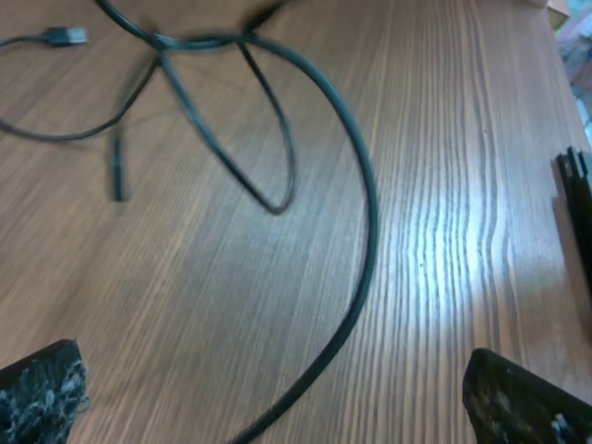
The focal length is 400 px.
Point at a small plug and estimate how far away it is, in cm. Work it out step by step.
Location: (61, 36)
Edges: (45, 37), (86, 37)
Span in pixels = 86 - 45 = 41 px
True span ≈ 3.3 cm
Depth = focal length × true span / span in pixels = 400 × 3.3 / 41 = 32.2 cm
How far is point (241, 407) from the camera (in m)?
0.236
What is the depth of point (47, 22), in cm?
35.3
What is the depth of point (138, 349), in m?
0.237
